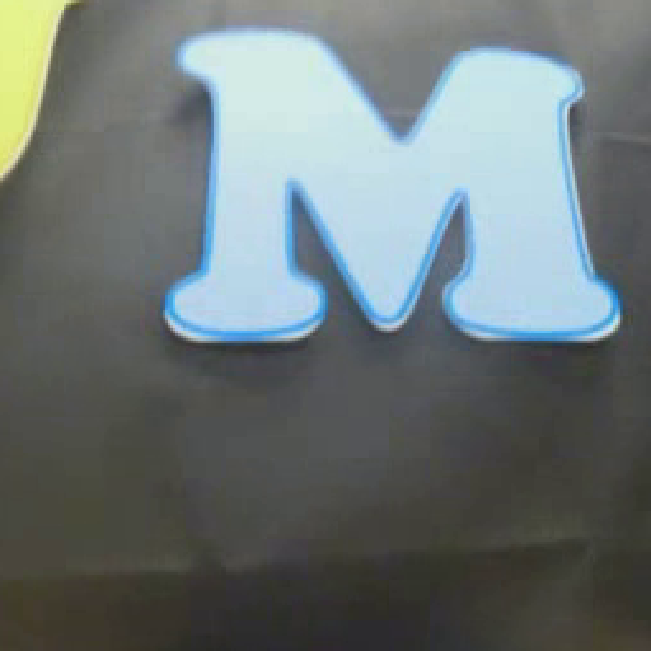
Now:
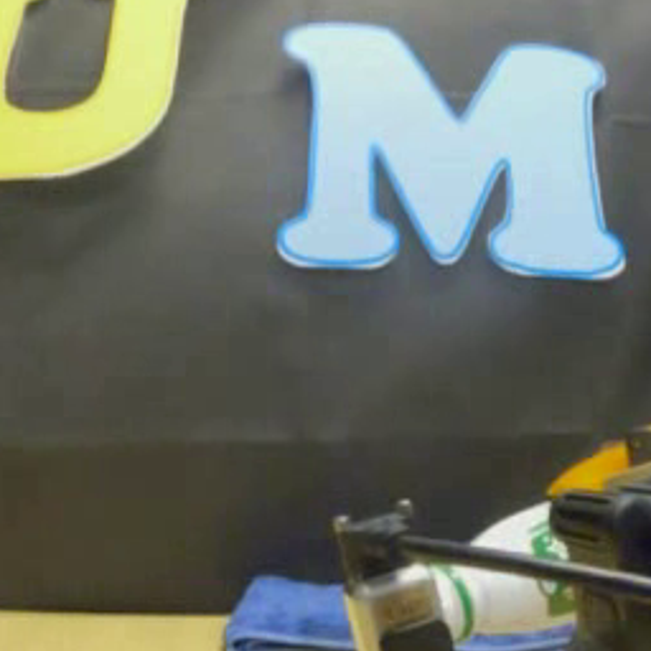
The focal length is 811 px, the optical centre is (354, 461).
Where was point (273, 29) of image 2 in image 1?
[168, 42]
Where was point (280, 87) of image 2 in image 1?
[176, 112]
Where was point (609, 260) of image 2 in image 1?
[601, 315]
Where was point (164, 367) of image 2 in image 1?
[23, 474]
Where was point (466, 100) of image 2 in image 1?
[410, 118]
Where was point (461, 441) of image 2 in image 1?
[417, 558]
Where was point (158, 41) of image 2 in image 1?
[24, 62]
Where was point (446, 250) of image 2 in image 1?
[388, 311]
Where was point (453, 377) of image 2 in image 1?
[402, 476]
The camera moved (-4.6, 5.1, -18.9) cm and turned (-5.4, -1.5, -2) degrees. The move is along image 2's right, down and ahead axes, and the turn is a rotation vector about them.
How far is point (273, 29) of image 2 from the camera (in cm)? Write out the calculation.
Match in image 1: (168, 42)
Lens distortion: too large to triangulate
Depth by eye ≈ 77.1 cm
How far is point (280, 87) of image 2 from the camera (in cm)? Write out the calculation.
Match in image 1: (176, 112)
Lens distortion: too large to triangulate
Depth by eye ≈ 77.4 cm
